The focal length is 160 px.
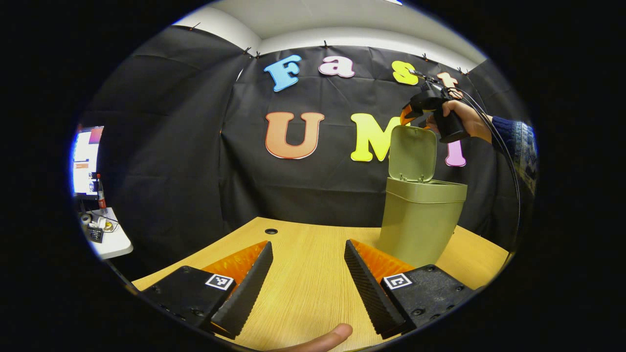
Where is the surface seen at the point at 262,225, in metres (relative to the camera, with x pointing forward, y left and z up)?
(0.569, 0.189, -0.201)

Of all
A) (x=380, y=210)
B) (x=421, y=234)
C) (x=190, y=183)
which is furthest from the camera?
(x=380, y=210)

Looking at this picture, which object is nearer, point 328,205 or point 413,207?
point 413,207

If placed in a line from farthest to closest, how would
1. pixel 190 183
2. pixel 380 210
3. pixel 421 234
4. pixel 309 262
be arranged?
pixel 380 210 → pixel 190 183 → pixel 309 262 → pixel 421 234

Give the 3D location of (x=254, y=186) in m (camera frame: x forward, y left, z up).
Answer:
(0.735, 0.277, -0.037)

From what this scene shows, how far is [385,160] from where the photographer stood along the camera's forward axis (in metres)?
0.72

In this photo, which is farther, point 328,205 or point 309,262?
point 328,205

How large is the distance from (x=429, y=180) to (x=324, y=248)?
16.29 inches

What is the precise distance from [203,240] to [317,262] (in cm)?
59.9

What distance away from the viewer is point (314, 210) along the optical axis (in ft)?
2.42

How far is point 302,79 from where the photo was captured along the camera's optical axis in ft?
2.41

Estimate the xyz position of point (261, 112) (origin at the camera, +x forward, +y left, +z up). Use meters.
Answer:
(0.741, 0.263, 0.415)

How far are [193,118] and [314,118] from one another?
2.006ft

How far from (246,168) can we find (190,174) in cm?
28.4

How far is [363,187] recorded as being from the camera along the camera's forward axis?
0.72 metres

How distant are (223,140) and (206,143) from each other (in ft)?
0.39

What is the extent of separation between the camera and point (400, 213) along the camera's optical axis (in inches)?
11.88

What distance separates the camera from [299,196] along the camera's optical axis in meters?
0.74

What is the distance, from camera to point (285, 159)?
0.74 meters

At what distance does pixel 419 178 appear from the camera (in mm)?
411

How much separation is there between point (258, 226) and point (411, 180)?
1.873ft

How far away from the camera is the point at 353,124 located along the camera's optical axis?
0.73 m

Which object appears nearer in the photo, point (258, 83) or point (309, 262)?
point (309, 262)
